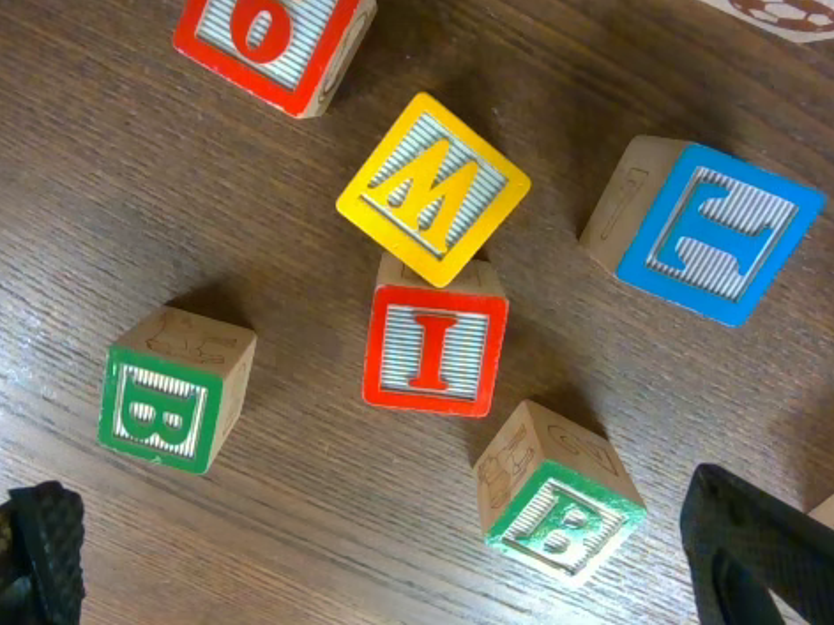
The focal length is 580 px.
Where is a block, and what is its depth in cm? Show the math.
Position in the image: (700, 225)
Edge pixels: (607, 189), (783, 262)
Size in the image = sqrt((783 - 607)^2 + (262 - 189)^2) = 191 px
Physical size ≈ 3.9 cm
Depth = focal length * physical size / size in the image = 580 * 3.9 / 191 = 11.8 cm
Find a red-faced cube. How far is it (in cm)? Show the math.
Position in the image: (437, 334)
Edge pixels: (371, 326), (501, 342)
Size in the image = sqrt((501 - 371)^2 + (342 - 326)^2) = 131 px
Physical size ≈ 2.9 cm
Depth = focal length * physical size / size in the image = 580 * 2.9 / 131 = 12.8 cm
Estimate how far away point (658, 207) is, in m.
0.115
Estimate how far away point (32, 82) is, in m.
0.150
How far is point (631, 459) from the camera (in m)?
0.169
